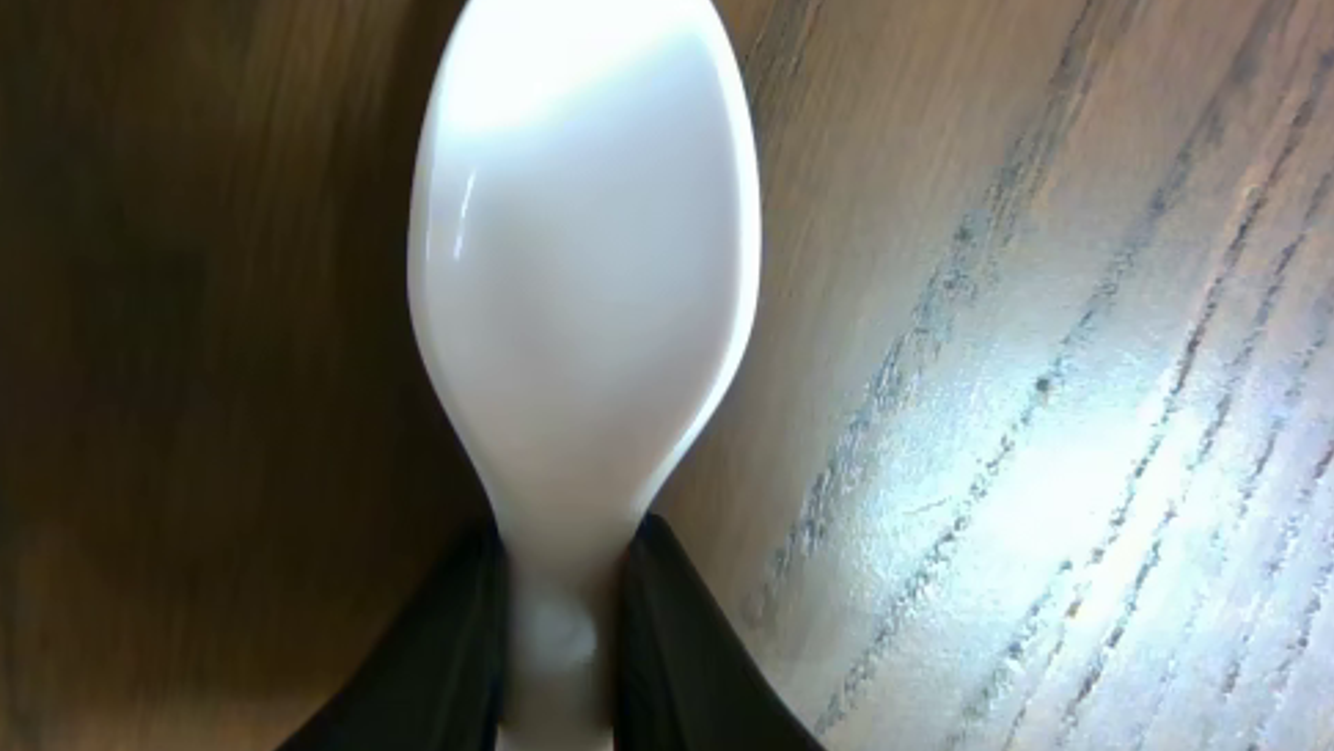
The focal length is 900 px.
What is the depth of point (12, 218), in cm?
9.6
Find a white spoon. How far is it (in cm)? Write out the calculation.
Pixel: (584, 199)
Edges: (416, 335), (746, 335)
Size in the image = 746 - 416 = 330 px
Actual size ~ 3.2 cm
Depth = focal length * actual size / size in the image = 900 * 3.2 / 330 = 8.7 cm
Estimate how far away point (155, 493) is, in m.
0.101
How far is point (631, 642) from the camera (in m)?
0.074
